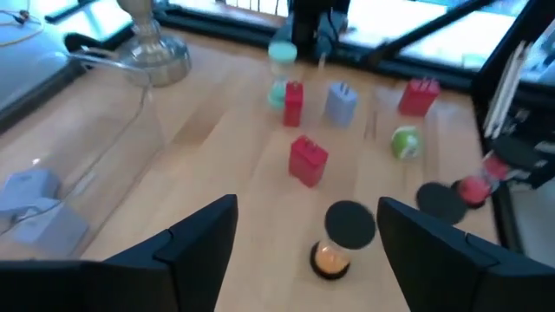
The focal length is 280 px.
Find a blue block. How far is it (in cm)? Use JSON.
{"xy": [342, 94], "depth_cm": 43.7}
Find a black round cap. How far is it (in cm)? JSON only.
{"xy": [349, 224], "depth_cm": 25.0}
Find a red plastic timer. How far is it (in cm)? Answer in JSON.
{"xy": [309, 155], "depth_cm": 35.6}
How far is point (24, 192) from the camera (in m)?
0.325
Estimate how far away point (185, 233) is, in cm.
7.2
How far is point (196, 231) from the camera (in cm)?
7.3
